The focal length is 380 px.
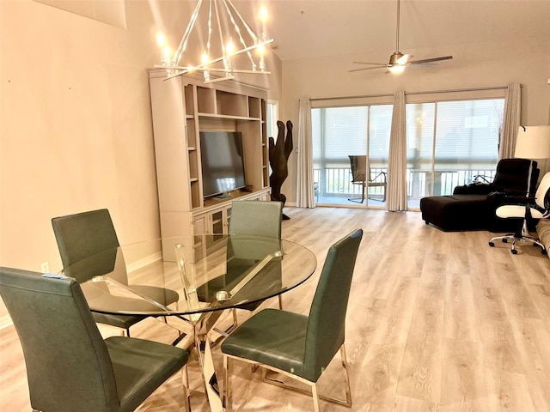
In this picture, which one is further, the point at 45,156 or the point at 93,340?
the point at 45,156

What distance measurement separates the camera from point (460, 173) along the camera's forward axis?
6.79 metres

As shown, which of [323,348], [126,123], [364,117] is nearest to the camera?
[323,348]

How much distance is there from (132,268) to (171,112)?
84.9 inches

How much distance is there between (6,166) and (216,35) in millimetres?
3365

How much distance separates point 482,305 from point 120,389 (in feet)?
9.13

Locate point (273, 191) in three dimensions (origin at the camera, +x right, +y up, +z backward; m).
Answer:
(-0.02, 0.24, -6.54)

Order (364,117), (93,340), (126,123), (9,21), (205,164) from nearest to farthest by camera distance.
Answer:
(93,340), (9,21), (126,123), (205,164), (364,117)

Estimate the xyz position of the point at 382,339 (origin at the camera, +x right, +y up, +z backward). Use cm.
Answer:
(73, -91, -261)

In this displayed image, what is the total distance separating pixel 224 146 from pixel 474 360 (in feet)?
12.3

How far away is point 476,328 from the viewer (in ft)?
8.93

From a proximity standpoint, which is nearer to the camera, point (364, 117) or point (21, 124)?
point (21, 124)

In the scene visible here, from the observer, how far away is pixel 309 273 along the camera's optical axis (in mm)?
2051

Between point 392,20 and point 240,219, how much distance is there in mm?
4521

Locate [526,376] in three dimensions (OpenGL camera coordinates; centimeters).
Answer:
(142, -96, -216)

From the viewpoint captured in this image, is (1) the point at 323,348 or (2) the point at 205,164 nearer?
(1) the point at 323,348

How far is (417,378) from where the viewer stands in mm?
2168

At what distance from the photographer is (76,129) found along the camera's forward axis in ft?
11.0

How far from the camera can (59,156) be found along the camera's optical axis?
10.5 feet

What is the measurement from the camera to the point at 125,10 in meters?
3.77

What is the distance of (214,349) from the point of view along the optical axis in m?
2.52

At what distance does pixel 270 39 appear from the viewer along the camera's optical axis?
184 cm

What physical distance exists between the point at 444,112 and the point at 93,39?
5.61 metres
